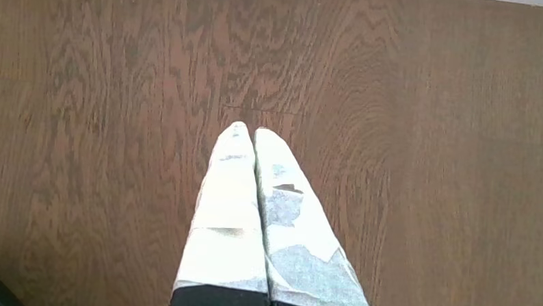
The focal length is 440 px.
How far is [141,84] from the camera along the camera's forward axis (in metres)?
0.631

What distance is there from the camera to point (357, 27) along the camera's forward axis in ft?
2.275

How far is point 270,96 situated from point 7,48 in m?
0.393

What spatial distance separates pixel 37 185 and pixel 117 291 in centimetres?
19.1

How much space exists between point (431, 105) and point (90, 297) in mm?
576

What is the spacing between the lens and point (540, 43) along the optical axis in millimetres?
743

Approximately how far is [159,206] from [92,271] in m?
0.132

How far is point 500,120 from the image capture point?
72.3cm

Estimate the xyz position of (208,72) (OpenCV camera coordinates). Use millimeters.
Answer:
(-94, -119, 650)

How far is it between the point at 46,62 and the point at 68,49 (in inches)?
1.46

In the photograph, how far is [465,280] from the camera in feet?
2.280

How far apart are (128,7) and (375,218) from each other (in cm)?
48.1

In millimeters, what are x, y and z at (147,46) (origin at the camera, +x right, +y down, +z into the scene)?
(-184, -156, 637)

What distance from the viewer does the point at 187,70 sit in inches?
25.38

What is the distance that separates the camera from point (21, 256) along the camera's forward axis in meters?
0.581

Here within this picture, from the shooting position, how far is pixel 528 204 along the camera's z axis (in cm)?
72.2

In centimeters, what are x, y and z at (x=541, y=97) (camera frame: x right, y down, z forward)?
(40.8, -8.4, 73.8)

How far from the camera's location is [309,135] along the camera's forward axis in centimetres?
66.9
